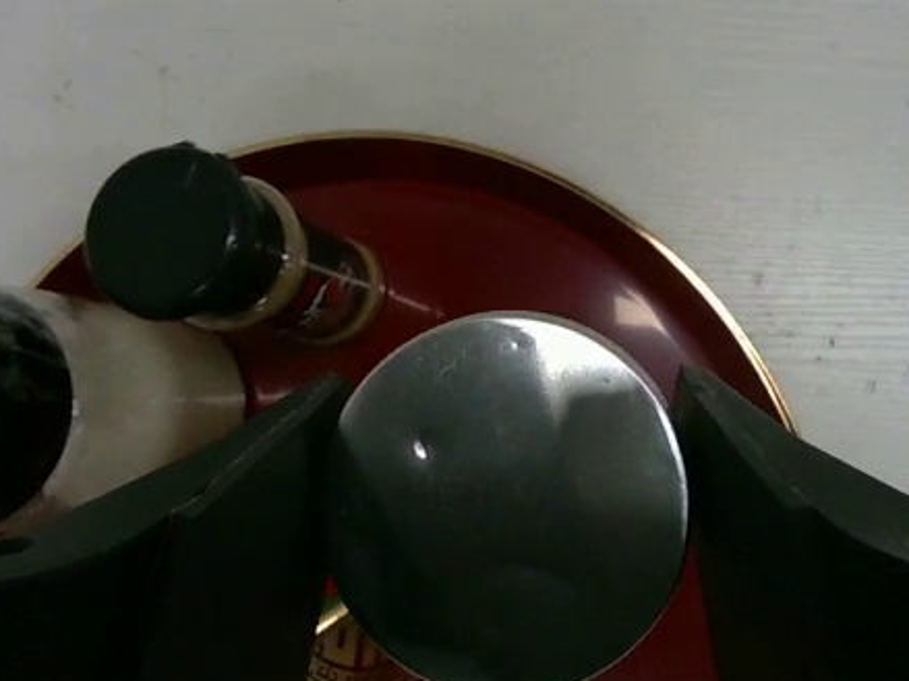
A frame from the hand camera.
Measured from the camera, the farther of the round red tray seen at (x=475, y=230) and the black-capped bottle seen at (x=193, y=241) is the round red tray.
